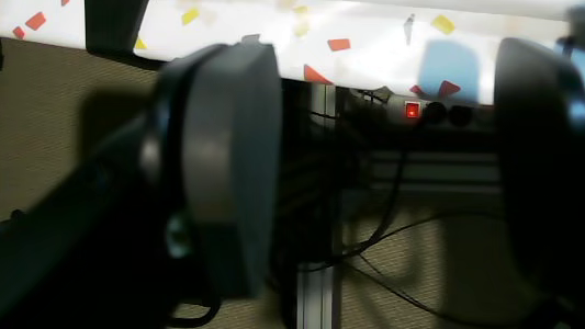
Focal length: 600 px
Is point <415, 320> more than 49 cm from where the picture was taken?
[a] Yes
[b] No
a
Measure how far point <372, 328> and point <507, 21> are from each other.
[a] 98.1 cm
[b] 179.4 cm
a
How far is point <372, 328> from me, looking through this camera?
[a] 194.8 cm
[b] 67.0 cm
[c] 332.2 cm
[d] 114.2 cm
d
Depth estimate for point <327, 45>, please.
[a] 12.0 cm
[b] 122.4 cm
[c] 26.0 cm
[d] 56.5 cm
c
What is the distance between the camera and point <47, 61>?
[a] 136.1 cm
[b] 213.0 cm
a
